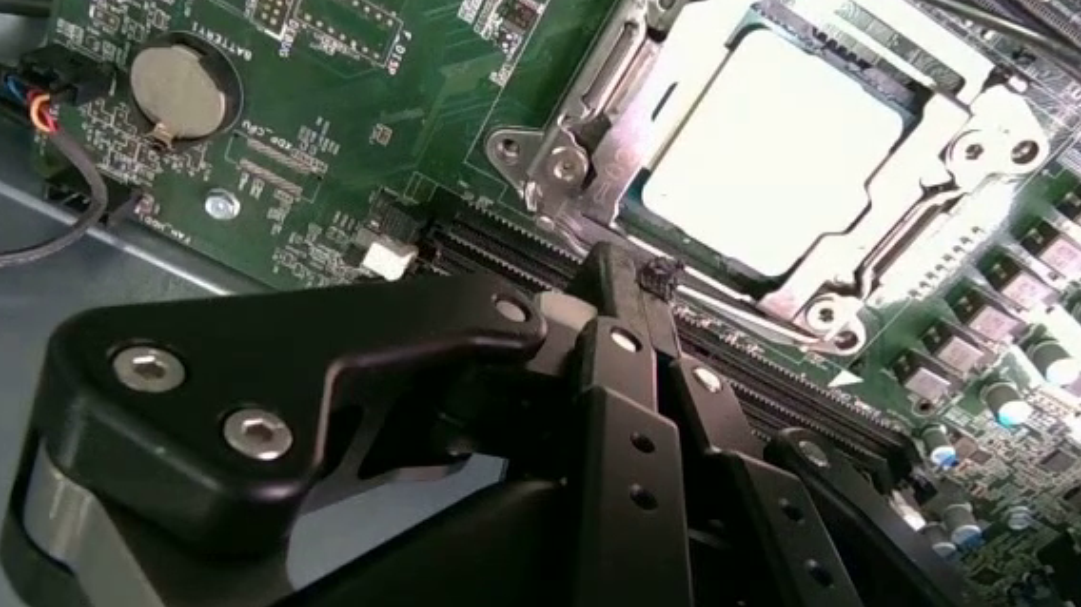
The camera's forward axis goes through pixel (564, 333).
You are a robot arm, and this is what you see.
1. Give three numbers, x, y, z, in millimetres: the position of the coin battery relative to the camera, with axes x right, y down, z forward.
-80, -51, 156
